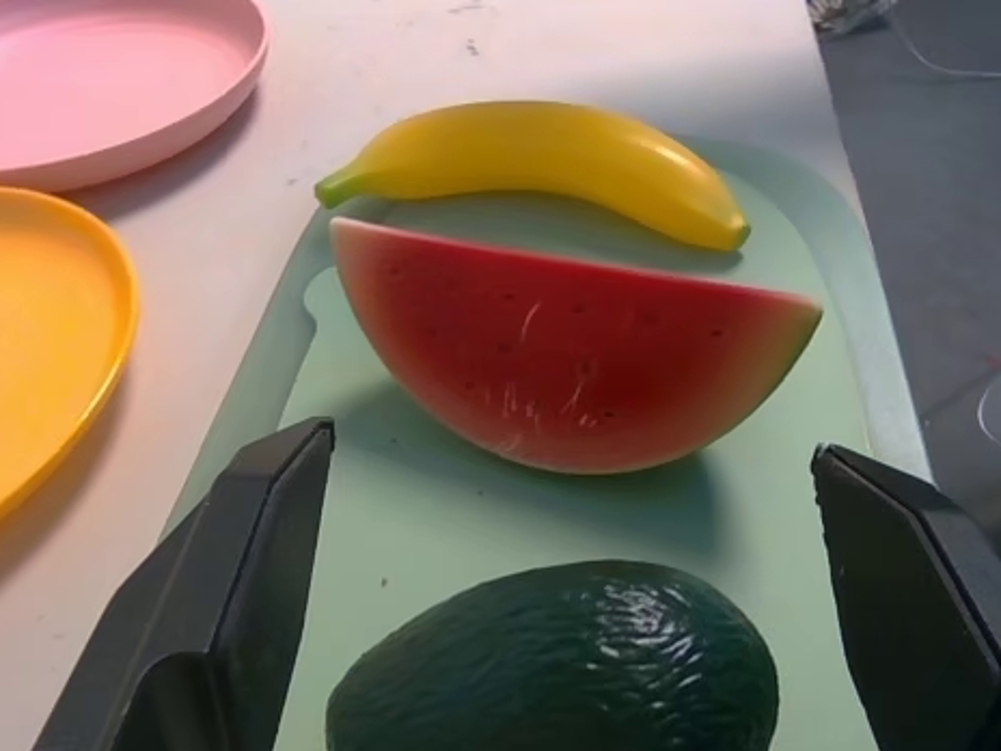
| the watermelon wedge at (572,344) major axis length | 0.113 m |
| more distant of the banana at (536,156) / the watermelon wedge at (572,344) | the banana |
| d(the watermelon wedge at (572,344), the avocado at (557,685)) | 0.095 m |
